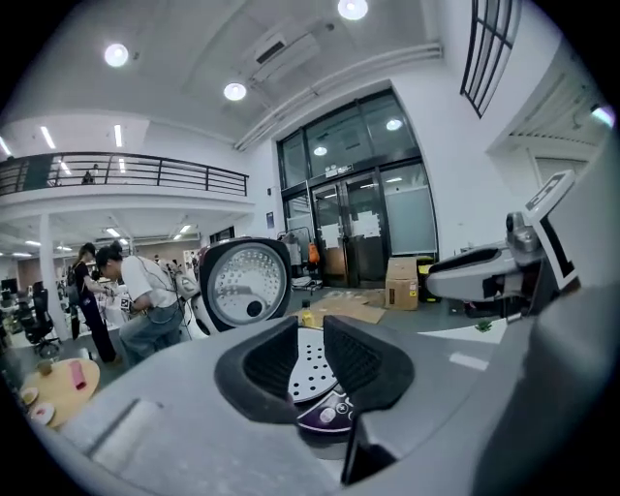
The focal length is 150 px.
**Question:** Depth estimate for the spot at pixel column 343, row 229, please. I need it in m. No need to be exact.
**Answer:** 3.14 metres

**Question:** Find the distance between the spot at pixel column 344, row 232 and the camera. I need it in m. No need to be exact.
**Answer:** 3.14 metres

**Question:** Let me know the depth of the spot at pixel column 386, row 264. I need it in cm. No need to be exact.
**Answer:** 269 centimetres

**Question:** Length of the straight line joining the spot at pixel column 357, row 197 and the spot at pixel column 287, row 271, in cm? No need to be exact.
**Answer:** 291 centimetres

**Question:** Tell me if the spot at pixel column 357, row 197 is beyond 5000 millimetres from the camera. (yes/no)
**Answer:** no

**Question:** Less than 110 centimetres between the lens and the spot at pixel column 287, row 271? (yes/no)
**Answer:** yes

